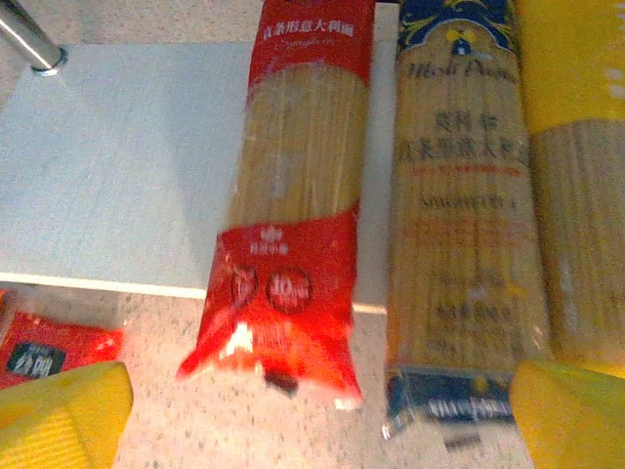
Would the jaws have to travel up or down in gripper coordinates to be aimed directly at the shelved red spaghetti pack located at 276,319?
In the tool frame, the vertical direction toward the shelved red spaghetti pack located at 276,319 is down.

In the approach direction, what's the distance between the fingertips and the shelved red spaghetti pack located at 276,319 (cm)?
Approximately 7.1 centimetres.

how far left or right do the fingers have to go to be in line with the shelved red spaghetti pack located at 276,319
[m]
0.019 metres left to line up with the shelved red spaghetti pack located at 276,319.

